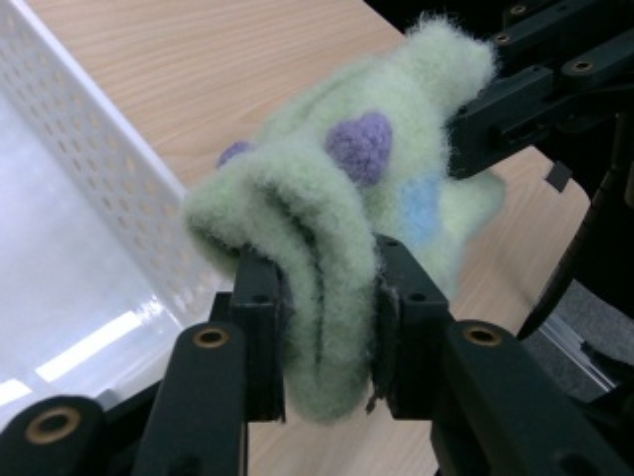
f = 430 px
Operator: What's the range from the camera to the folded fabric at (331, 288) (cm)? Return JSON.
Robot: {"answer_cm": 8.5}
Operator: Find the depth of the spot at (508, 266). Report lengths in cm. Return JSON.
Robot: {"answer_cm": 35.8}
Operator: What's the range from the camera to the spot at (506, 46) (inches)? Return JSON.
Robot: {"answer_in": 6.4}
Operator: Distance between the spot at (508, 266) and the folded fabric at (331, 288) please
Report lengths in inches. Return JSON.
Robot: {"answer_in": 12.3}
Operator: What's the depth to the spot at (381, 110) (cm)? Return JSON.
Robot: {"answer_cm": 9.7}
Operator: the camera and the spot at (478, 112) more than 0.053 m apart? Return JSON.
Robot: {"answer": true}
